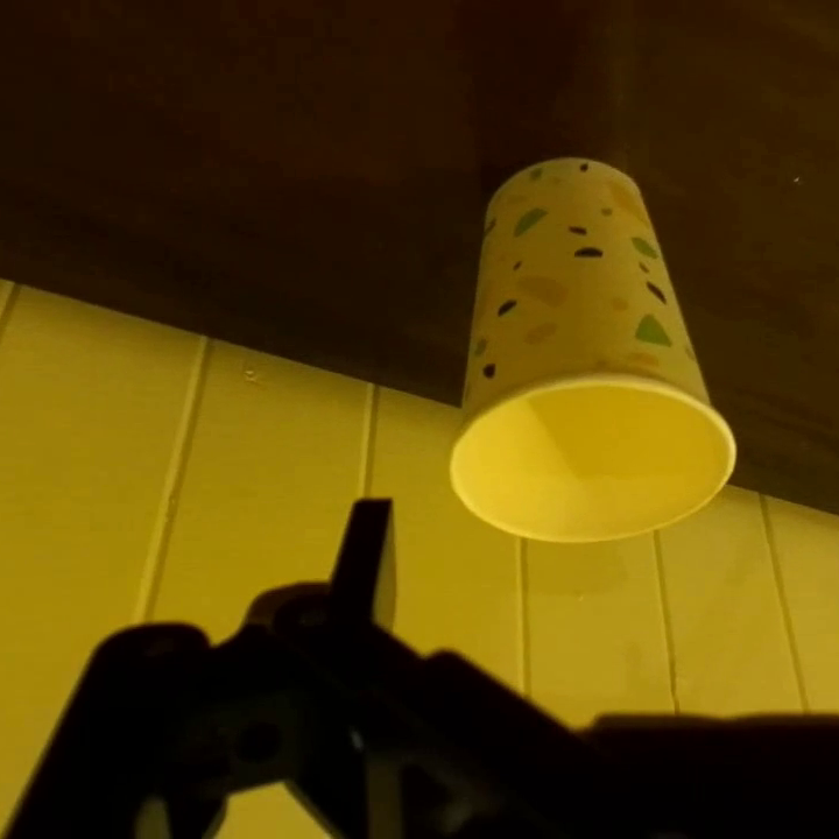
Input: How long is it, the paper cup at (594, 452)? Roughly is fine.
Output: Around 13 cm.
Input: I'm about to grab the paper cup at (594, 452). How wide is it? Roughly is fine.
Output: Around 7 cm.
Input: How far from the camera would you say the paper cup at (594, 452) is? Roughly is fine.
Output: Around 30 cm.
